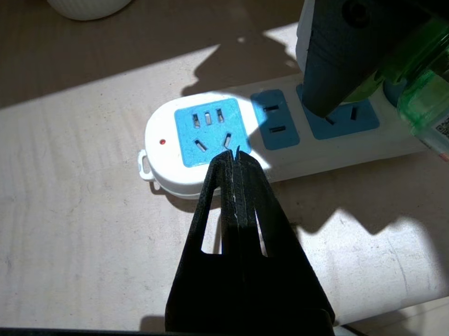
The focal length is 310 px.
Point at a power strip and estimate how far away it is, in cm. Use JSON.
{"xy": [206, 140], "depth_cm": 15.4}
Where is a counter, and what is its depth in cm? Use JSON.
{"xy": [47, 210], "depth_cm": 20.8}
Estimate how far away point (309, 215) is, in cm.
18.3
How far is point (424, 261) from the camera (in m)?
0.17
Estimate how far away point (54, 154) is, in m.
0.22
